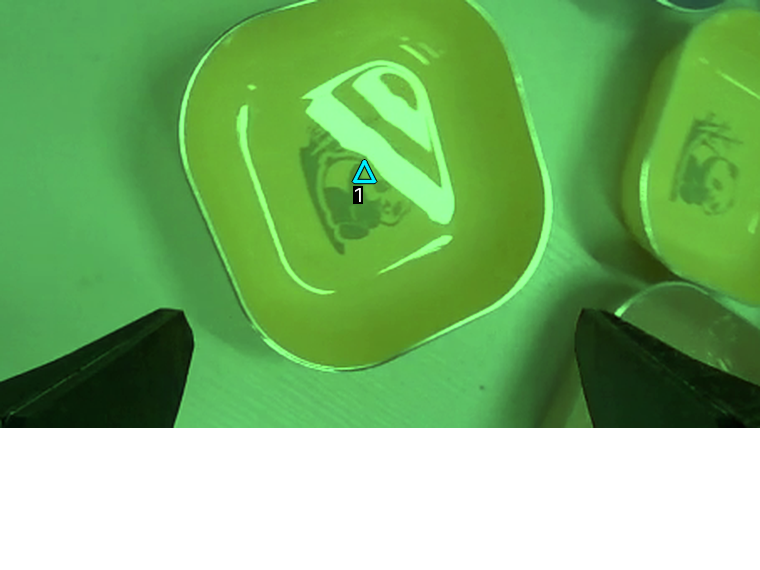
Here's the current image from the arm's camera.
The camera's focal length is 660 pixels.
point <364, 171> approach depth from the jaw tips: 12.7 cm
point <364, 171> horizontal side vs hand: Left
